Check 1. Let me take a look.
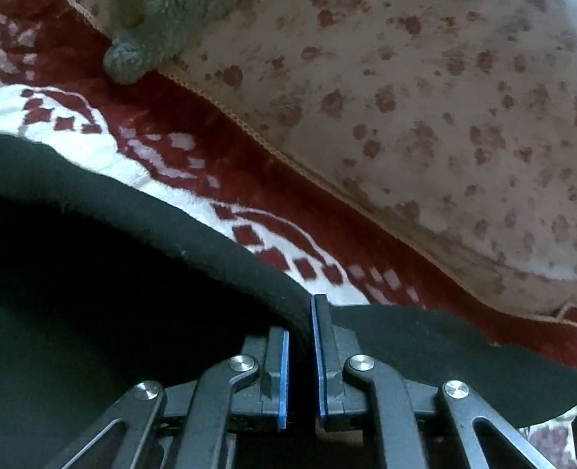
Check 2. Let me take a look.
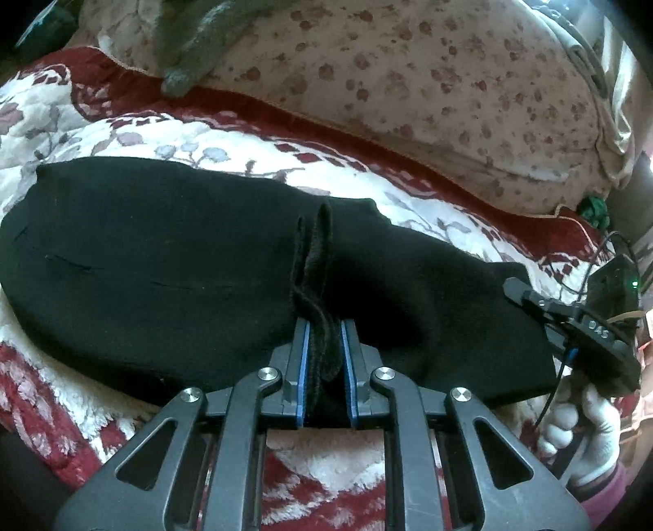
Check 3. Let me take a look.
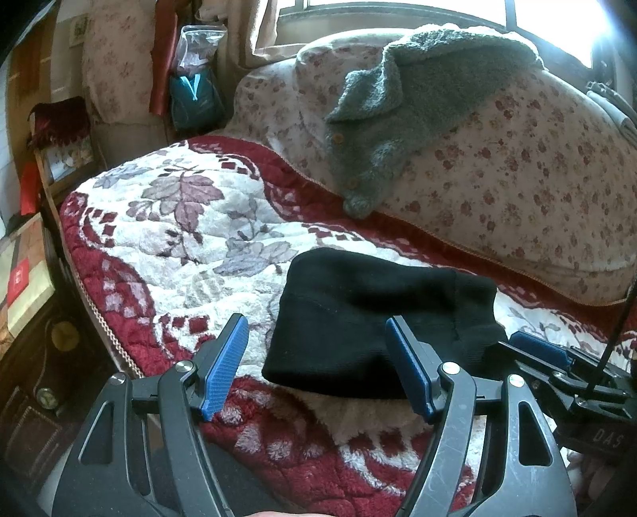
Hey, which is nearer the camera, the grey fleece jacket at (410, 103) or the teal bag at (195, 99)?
grey fleece jacket
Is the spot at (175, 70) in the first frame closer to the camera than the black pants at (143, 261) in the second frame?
no
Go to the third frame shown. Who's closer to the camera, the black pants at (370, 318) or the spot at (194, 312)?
black pants at (370, 318)
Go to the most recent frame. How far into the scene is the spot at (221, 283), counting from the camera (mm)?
326
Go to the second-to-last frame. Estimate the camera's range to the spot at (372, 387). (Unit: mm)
76
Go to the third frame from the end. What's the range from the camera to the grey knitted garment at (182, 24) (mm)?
249
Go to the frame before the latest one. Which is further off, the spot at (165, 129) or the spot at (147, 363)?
spot at (165, 129)
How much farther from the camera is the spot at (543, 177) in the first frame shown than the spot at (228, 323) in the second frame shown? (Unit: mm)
253
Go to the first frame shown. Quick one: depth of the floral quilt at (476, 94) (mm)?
316
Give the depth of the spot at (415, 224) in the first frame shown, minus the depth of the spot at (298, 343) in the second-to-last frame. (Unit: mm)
270
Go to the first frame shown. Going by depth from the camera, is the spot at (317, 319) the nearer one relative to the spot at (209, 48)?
yes
